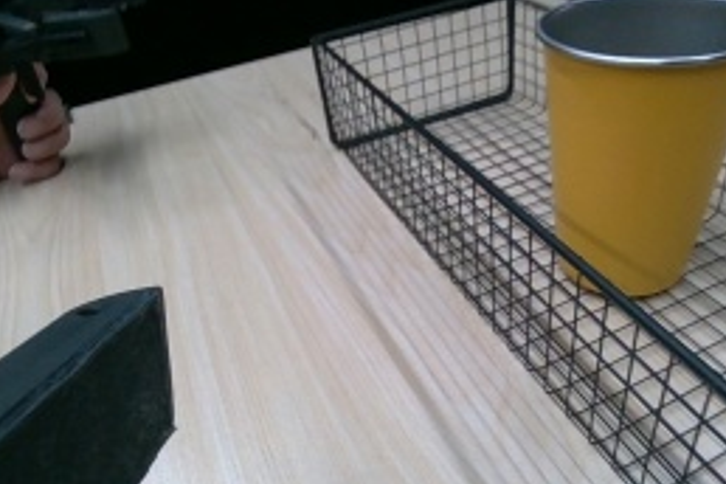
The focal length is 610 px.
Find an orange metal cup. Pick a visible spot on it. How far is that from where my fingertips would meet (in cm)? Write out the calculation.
Where the fingertips would meet: pixel (452, 297), depth ≈ 11.2 cm
Orange metal cup: pixel (645, 128), depth ≈ 21.4 cm
Ahead = object depth − fingertip depth = 21.4 − 11.2 = 10.2 cm
Right of the fingertips ≈ 7.6 cm
Down from the fingertips ≈ -5.3 cm
Total distance = √(ahead² + right² + down²) = √(10.2² + 7.6² + (-5.3)²) = 13.8 cm
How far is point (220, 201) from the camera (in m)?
0.389
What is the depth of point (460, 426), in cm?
23.3
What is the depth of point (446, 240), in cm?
32.9
